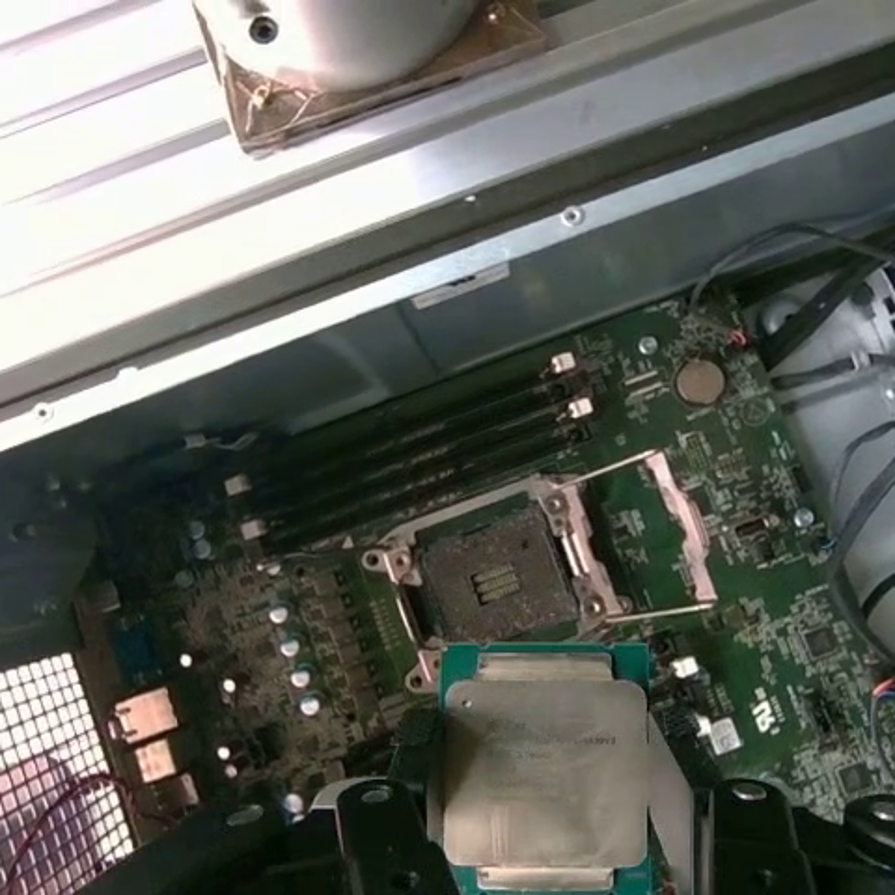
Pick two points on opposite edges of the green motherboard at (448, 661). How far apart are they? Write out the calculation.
Real span ≈ 28.4 cm
Edges: (182, 751), (825, 534)
Apparent span = √((825 - 182)² + (751 - 534)²) = 679 px
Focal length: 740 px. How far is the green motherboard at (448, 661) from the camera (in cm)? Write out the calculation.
Depth = focal length · real span / apparent span = 740 · 28.4 / 679 = 31.0 cm
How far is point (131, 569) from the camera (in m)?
0.326
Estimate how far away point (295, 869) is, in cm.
9.9
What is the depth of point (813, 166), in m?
0.232
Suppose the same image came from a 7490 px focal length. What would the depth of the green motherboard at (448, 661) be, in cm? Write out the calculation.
Depth = focal length · real span / apparent span = 7490 · 28.4 / 679 = 313.3 cm
